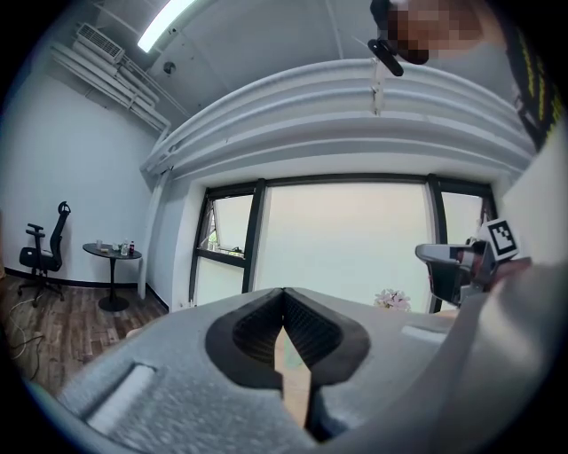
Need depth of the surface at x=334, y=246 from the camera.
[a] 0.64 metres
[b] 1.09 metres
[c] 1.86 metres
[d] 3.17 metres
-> b
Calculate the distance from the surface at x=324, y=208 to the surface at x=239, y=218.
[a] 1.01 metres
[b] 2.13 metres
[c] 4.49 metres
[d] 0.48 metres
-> a
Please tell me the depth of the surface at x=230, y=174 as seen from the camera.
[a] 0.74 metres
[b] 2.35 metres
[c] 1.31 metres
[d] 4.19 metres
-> c
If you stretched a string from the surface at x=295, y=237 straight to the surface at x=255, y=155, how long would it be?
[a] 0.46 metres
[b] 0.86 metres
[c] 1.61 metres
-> b
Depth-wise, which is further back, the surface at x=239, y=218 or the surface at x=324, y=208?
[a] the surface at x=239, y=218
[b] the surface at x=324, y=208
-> a
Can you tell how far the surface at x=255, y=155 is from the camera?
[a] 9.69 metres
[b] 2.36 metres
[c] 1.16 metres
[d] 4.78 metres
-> c
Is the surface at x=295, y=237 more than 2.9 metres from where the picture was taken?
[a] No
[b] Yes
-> a
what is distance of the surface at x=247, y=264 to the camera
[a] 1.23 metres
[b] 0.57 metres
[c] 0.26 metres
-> a
